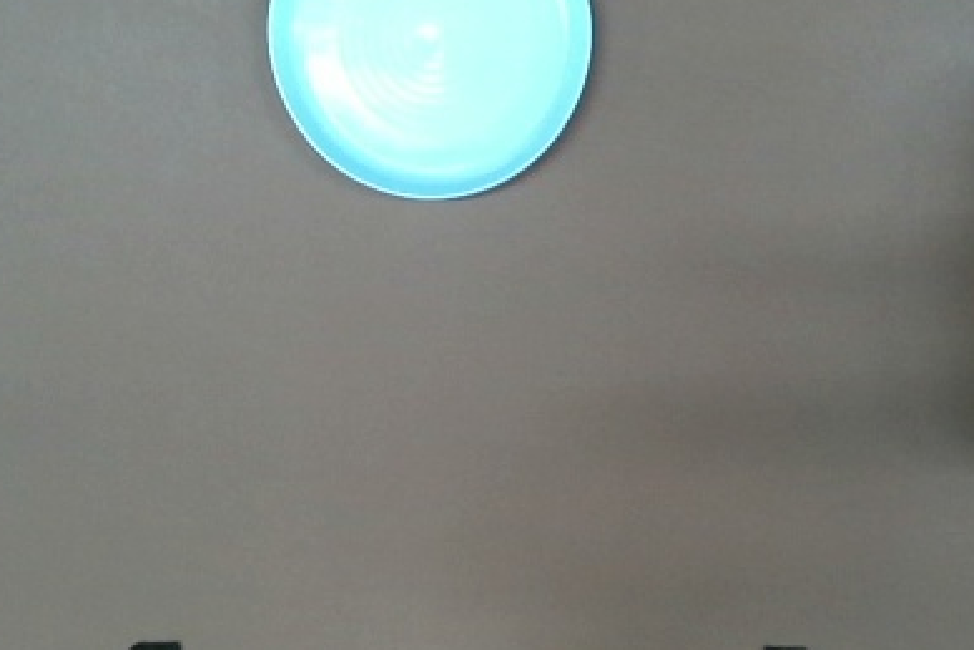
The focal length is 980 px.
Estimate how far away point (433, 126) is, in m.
0.576
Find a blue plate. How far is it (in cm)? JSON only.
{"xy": [428, 8], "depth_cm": 56.2}
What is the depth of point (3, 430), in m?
0.619
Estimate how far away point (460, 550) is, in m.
0.628
